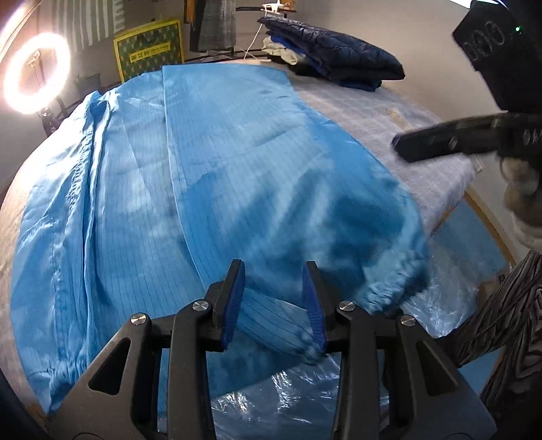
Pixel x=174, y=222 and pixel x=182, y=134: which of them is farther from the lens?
Pixel x=182, y=134.

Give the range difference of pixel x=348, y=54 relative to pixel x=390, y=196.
16.6 centimeters.

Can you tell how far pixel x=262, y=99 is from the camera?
25.6 centimeters.

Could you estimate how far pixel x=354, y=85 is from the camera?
39.0 centimeters.

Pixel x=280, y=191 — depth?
15.0 centimeters.

